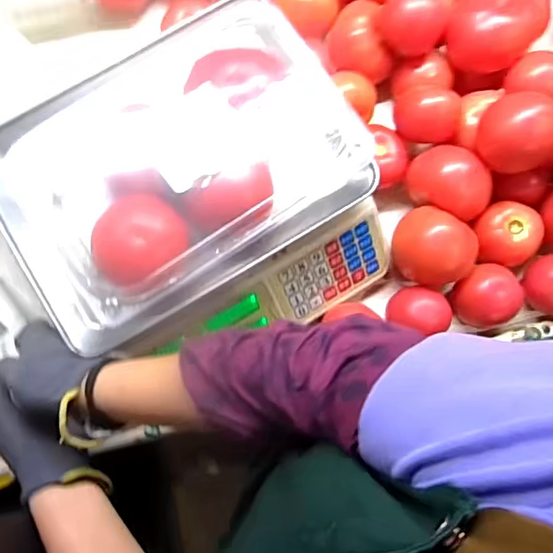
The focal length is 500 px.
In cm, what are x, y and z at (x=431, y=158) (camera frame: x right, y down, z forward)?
(16.1, -12.1, 54.9)

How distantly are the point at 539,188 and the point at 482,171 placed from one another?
82 millimetres

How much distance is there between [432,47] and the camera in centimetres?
58.2

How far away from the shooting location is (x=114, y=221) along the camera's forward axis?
0.406 m

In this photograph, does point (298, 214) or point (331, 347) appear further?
point (298, 214)

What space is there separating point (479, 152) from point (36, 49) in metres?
0.485

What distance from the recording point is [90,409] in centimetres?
38.4

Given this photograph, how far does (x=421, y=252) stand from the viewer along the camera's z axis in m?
0.521

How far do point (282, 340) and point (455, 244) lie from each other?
270 mm

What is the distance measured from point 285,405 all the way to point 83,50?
484 millimetres

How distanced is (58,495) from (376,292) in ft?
1.275

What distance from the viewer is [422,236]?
1.709 feet

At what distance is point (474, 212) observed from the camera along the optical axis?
55.3 cm

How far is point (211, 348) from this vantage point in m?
0.343

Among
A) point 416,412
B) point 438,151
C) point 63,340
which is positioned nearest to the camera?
point 416,412

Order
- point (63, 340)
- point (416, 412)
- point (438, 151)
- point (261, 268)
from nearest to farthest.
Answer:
point (416, 412)
point (63, 340)
point (261, 268)
point (438, 151)

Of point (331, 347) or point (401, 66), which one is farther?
point (401, 66)

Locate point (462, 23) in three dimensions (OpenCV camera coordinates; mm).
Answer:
(192, -262, 563)

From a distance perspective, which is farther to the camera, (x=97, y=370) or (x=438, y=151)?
(x=438, y=151)

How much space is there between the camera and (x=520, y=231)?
1.803ft

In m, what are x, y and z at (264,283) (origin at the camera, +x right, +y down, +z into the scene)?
(-0.013, 0.008, 0.507)

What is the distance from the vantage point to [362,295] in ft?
1.924

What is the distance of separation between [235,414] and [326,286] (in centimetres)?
23.7
